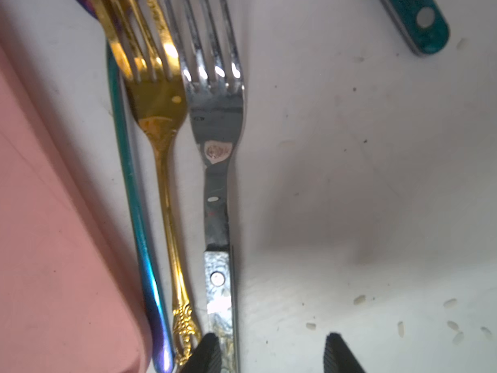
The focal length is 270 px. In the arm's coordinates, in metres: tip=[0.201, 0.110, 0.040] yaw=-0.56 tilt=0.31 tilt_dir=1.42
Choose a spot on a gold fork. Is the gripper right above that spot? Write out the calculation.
Gold fork: pixel (154, 86)
Spot straight below the gripper: (281, 294)
Gap right in the image ≈ -0.055 m
Gap up in the image ≈ 0.087 m
Image right, in the arm's axes = (cos(yaw), sin(yaw)) = (cos(-0.56), sin(-0.56)) = (0.847, -0.531)
Image up, in the arm's axes = (-sin(yaw), cos(yaw)) = (0.531, 0.847)
Move = gap right × image right + gap up × image up = -0.055 × (0.847, -0.531) + 0.087 × (0.531, 0.847) = (0.000, 0.103) m
New position = tip + move = (0.201, 0.110) + (0.000, 0.103) = (0.201, 0.213) m
Distance to move = √(0.000² + 0.103²) = 0.103 m
Lined up (within 0.02 m)? 0.103 ≥ 0.02, so no
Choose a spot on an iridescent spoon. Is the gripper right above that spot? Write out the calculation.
Iridescent spoon: pixel (162, 356)
Spot straight below the gripper: (281, 294)
Gap right in the image ≈ -0.058 m
Gap up in the image ≈ -0.033 m
Image right, in the arm's axes = (cos(yaw), sin(yaw)) = (cos(-0.56), sin(-0.56)) = (0.847, -0.531)
Image up, in the arm's axes = (-sin(yaw), cos(yaw)) = (0.531, 0.847)
Move = gap right × image right + gap up × image up = -0.058 × (0.847, -0.531) + (-0.033) × (0.531, 0.847) = (-0.067, 0.003) m
New position = tip + move = (0.201, 0.110) + (-0.067, 0.003) = (0.134, 0.113) m
Distance to move = √((-0.067)² + 0.003²) = 0.067 m
Lined up (within 0.02 m)? 0.067 ≥ 0.02, so no
